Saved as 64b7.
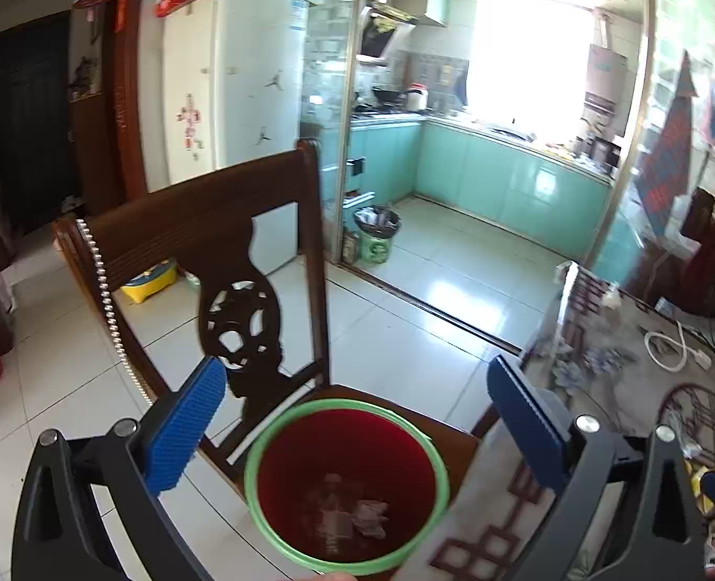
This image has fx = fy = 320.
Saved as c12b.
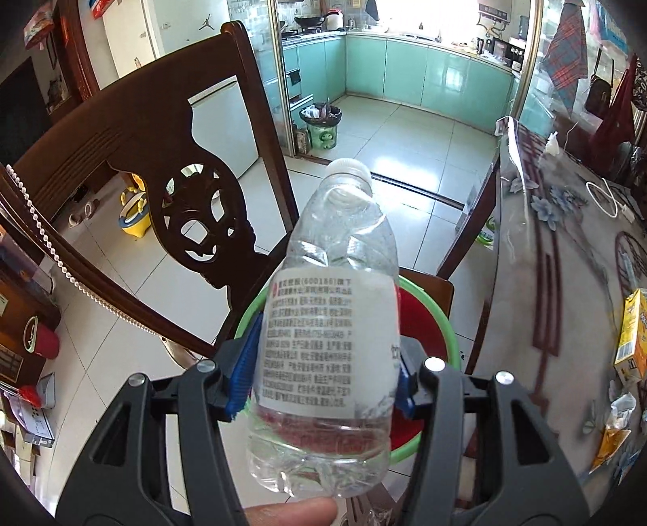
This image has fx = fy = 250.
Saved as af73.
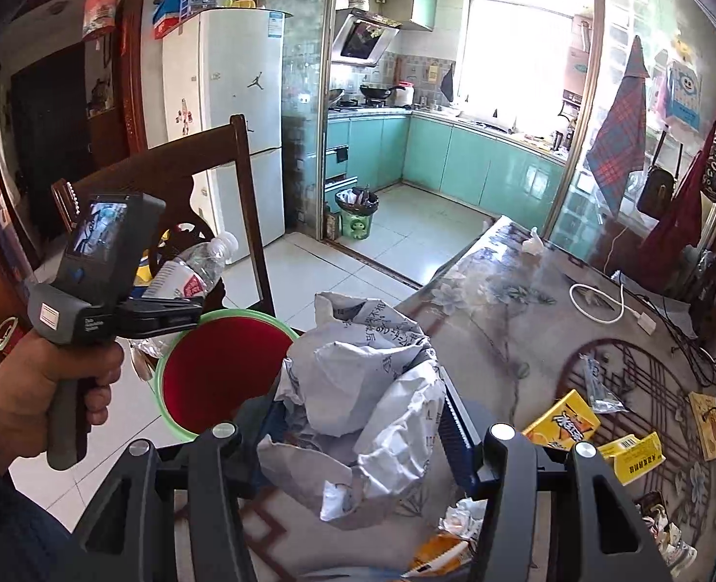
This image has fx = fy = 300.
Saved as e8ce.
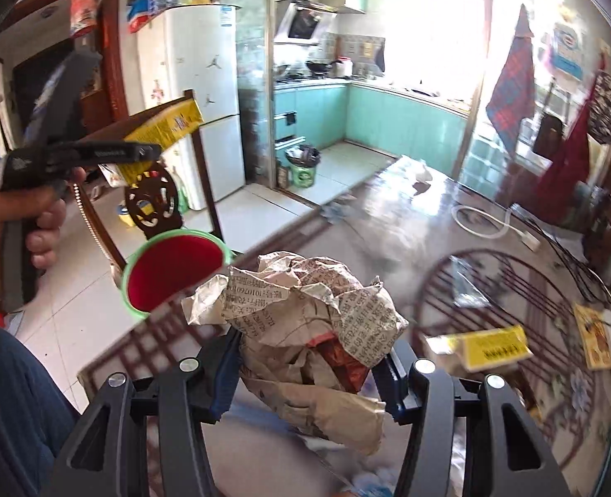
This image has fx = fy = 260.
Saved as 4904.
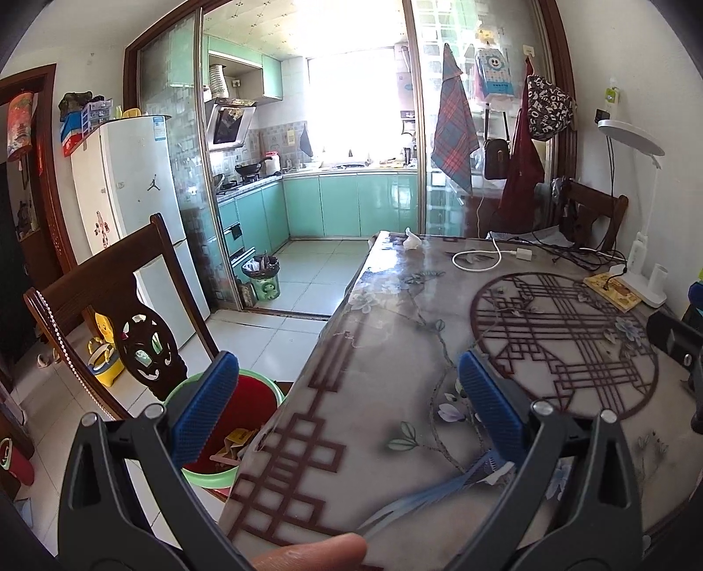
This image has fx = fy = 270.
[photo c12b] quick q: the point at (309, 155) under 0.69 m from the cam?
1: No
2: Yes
1
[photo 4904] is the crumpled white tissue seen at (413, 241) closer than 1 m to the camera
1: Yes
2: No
1
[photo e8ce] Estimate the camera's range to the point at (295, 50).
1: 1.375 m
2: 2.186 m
2
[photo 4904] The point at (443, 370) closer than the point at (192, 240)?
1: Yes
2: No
1
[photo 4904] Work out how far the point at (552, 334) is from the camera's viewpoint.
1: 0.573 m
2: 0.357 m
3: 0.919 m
2
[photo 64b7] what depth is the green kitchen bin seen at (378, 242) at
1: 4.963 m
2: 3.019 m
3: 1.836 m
3
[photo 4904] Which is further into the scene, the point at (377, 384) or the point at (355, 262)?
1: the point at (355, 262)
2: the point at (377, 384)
1
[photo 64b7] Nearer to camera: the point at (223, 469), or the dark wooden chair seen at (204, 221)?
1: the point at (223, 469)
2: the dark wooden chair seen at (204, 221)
2
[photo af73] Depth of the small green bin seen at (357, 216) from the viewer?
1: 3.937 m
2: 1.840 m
2
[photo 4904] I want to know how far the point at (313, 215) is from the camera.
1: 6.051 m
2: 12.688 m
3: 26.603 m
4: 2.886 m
4
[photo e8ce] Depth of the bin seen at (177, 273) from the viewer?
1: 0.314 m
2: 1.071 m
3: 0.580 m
3
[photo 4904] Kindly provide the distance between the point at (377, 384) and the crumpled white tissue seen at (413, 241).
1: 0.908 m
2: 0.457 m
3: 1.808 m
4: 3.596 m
2
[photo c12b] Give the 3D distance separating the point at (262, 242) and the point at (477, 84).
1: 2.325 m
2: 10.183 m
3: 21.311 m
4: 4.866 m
1
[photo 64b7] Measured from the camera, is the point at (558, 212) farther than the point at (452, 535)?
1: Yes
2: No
1
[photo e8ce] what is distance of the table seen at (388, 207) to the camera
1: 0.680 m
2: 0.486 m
2
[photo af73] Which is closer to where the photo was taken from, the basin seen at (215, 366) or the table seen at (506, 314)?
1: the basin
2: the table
2
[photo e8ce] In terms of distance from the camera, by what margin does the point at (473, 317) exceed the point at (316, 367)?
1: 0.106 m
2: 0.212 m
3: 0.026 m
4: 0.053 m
2
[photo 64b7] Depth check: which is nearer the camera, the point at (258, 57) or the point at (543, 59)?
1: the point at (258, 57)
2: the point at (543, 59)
1
